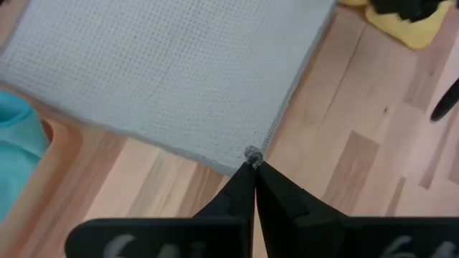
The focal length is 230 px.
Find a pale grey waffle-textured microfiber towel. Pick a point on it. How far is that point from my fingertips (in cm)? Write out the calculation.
Where the fingertips would meet: at (253, 172), depth ≈ 11.0 cm
Pale grey waffle-textured microfiber towel: at (174, 71), depth ≈ 31.0 cm
Forward = object depth − fingertip depth = 31.0 − 11.0 = 20.0 cm
Right of the fingertips ≈ -8.6 cm
Down from the fingertips ≈ -10.0 cm
Distance = √(forward² + right² + down²) = √(20.0² + (-8.6)² + (-10.0)²) = 24.0 cm
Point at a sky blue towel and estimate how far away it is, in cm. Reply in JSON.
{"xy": [24, 142], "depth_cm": 23.0}
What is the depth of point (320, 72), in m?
0.326
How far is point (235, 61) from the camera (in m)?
0.318
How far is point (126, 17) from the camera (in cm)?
31.2
